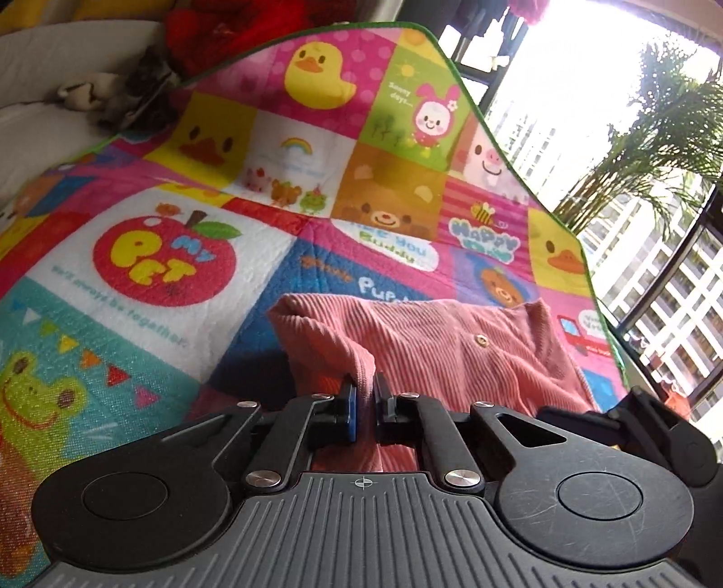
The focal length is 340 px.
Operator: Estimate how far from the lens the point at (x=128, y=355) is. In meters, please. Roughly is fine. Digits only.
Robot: 0.17
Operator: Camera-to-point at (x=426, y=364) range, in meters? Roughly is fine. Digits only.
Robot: 0.22
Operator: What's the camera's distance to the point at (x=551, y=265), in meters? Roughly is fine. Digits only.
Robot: 0.60
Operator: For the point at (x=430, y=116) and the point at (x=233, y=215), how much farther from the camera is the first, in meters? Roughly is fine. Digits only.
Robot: 0.22
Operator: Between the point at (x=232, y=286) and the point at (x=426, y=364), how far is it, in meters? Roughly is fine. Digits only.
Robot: 0.16
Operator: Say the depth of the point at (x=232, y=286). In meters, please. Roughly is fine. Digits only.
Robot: 0.26
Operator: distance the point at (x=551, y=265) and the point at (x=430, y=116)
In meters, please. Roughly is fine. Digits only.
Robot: 0.37
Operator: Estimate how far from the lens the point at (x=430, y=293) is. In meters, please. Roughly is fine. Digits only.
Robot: 0.37
